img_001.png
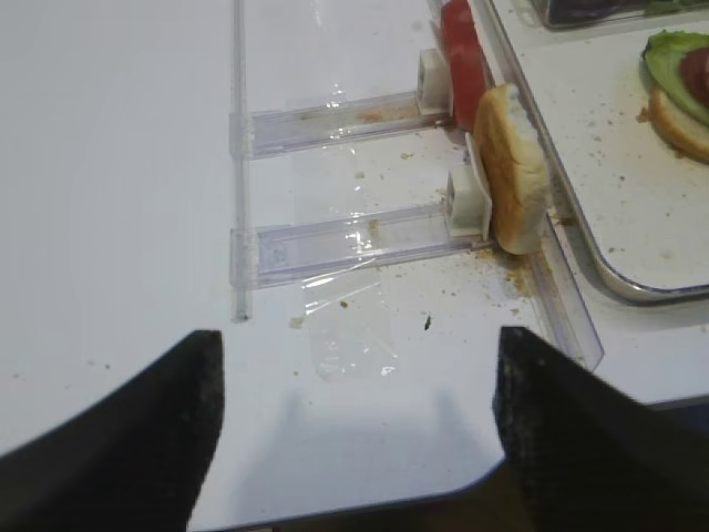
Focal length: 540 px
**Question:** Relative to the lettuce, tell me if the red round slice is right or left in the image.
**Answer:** left

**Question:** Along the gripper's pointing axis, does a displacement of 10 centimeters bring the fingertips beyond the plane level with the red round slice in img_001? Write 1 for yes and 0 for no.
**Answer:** 0

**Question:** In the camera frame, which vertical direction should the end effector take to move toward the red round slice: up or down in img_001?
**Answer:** up

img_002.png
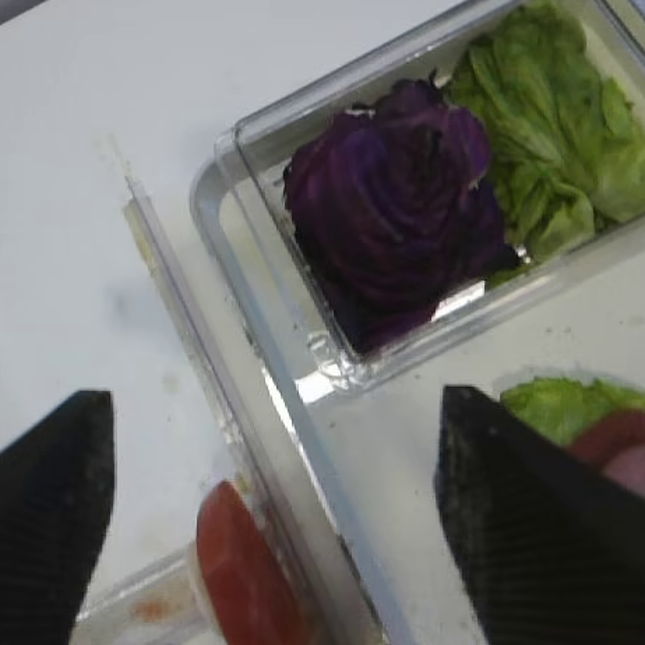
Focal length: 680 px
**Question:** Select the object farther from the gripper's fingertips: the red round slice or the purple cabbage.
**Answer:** the purple cabbage

